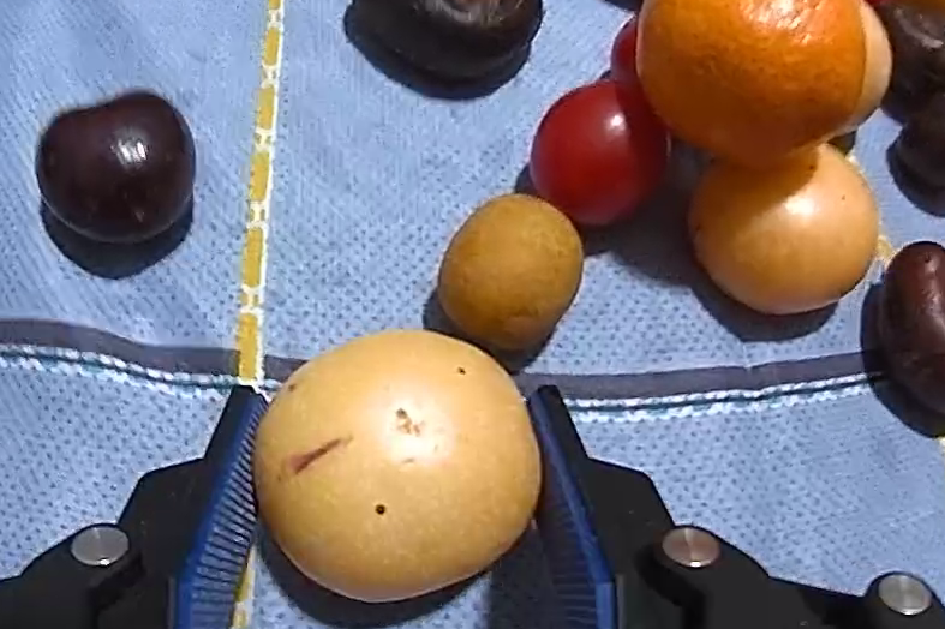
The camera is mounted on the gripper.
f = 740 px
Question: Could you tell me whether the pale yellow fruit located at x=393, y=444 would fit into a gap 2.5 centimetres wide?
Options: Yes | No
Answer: No

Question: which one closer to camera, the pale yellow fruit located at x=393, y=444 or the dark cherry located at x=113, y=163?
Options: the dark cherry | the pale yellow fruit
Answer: the pale yellow fruit

